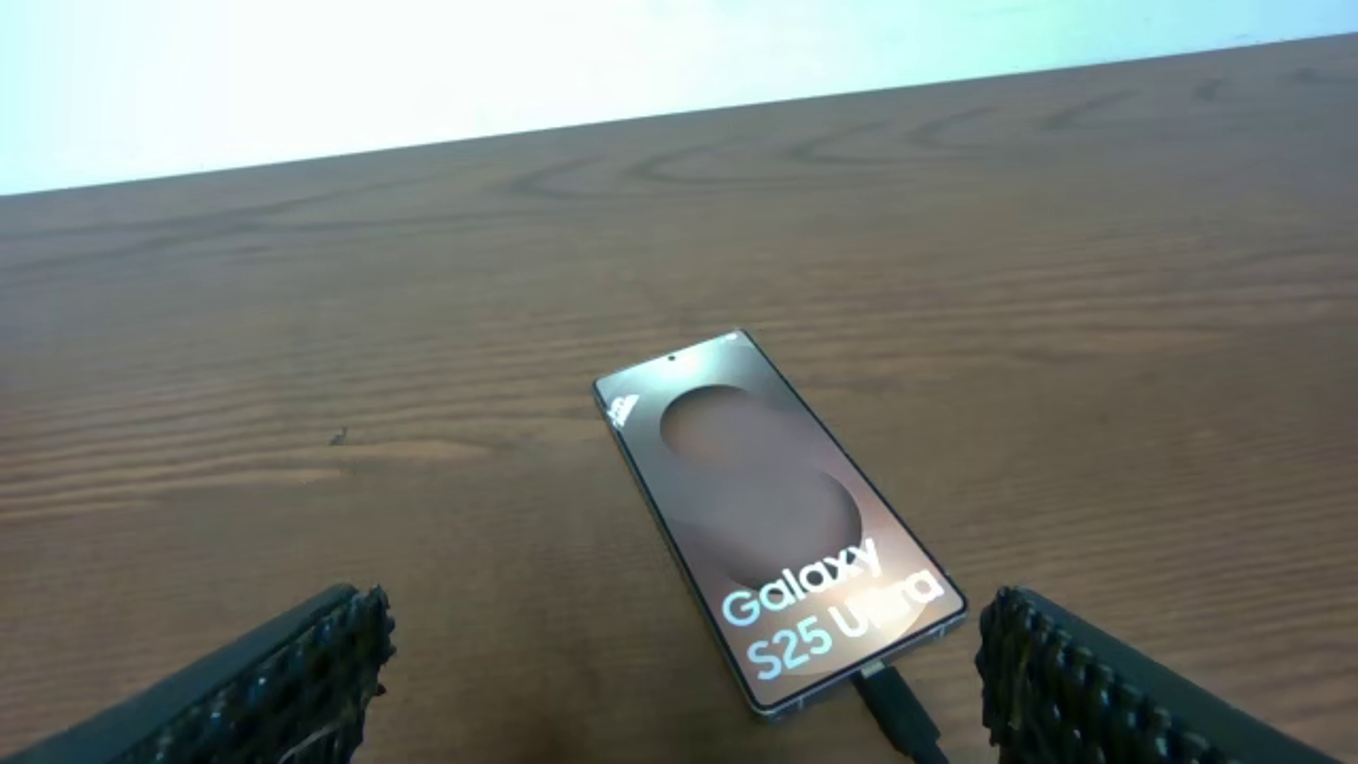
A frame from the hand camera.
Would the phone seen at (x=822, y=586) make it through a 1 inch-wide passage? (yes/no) no
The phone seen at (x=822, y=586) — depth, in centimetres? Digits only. 22.8
